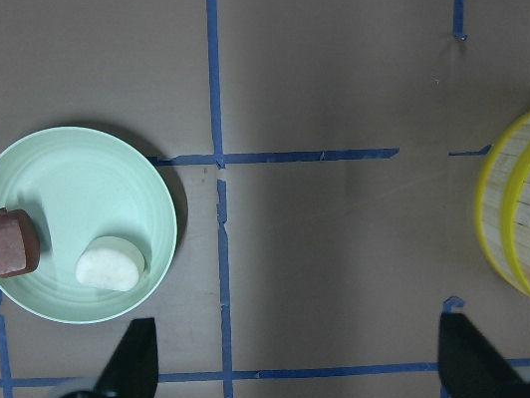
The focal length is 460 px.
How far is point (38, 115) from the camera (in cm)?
46.5
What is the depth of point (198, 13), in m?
0.455
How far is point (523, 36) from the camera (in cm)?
46.3
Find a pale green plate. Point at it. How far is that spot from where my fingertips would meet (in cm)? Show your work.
Where the fingertips would meet: at (294, 329), depth: about 16.0 cm
Pale green plate: at (84, 186), depth: about 47.3 cm
Ahead = object depth - fingertip depth = 47.3 - 16.0 = 31.3 cm
Right of the fingertips: about -19.1 cm
Down from the fingertips: about -3.4 cm
Total distance = sqrt(ahead^2 + right^2 + down^2) = sqrt(31.3^2 + (-19.1)^2 + (-3.4)^2) = 36.8 cm
